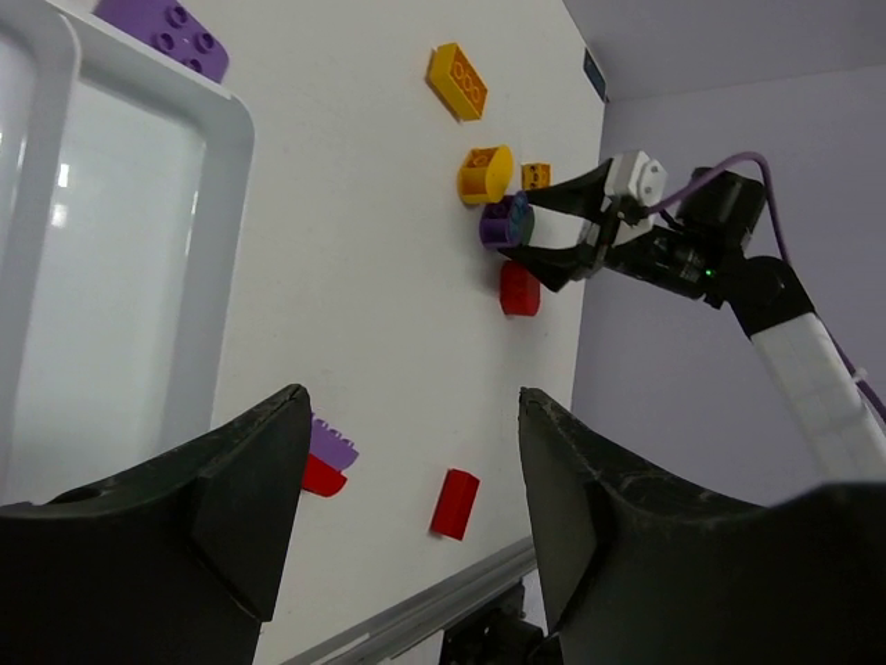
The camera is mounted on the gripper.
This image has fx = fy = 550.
Assuming identical actual sizes, which would cover fewer pixels: the purple lego seen at (161, 24) or the red lego seen at (460, 485)?
A. the red lego B. the purple lego
A.
With x increasing toward the image's left edge, which of the purple lego seen at (161, 24) or the red lego seen at (460, 485) has the larger x?
A. the red lego B. the purple lego
B.
Pulled directly away from the camera, would the purple lego seen at (161, 24) lead the way ahead of the red lego seen at (460, 485)?
A. no B. yes
A.
After a 90-degree counterclockwise rotation of the image, is the red lego seen at (460, 485) positioned above or below the purple lego seen at (161, 24)?
A. below B. above
B.
With y measured upward from the image's bottom edge, is the y of the purple lego seen at (161, 24) less than the y of the red lego seen at (460, 485)?
A. no B. yes
A.
